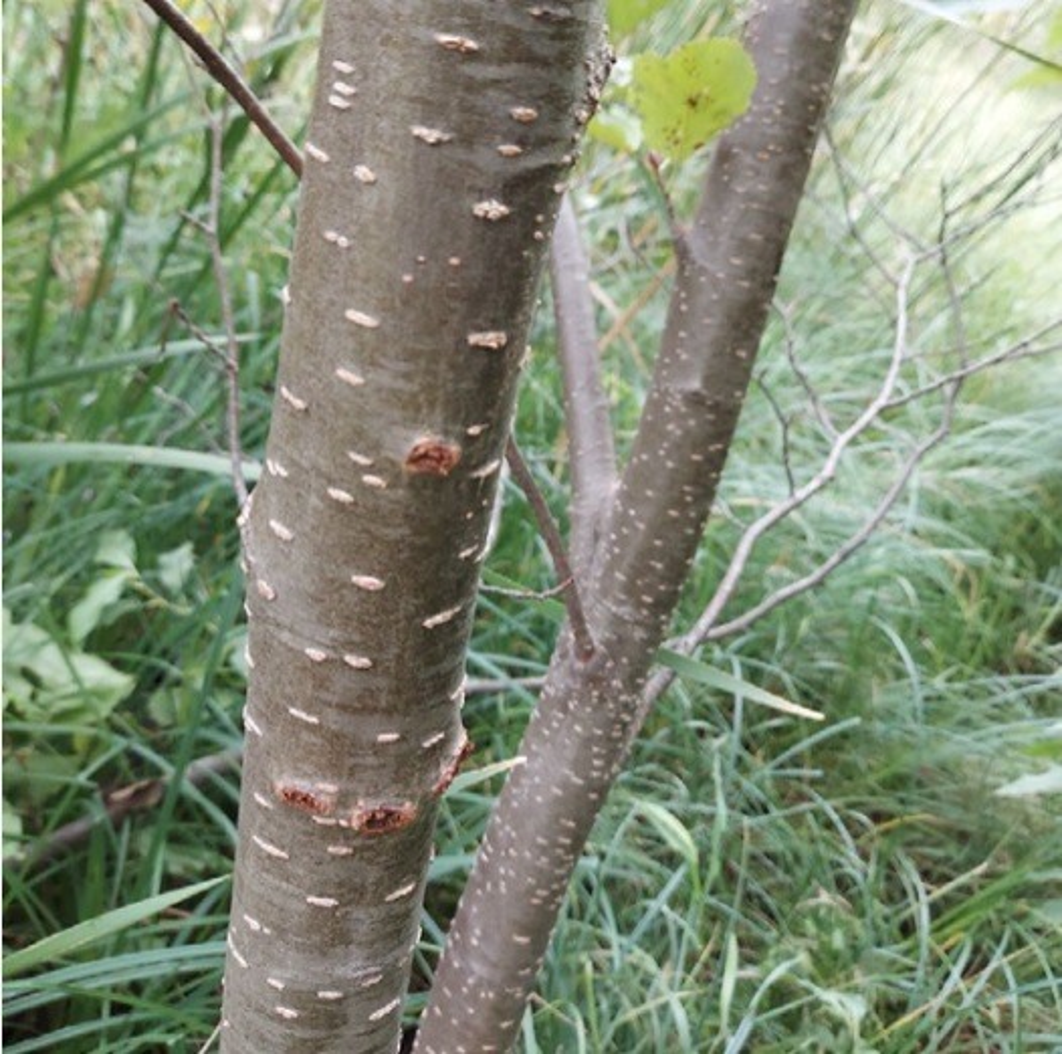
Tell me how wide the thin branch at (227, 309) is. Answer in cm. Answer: Around 0.3cm across.
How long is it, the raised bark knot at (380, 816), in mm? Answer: Probably 22mm.
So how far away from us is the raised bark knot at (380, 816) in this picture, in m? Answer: I'd say 0.544m.
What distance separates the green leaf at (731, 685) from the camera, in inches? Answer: Maybe 27.7in.
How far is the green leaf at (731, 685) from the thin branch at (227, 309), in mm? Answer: Looks like 266mm.
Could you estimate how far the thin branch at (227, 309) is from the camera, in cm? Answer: Looks like 78.2cm.
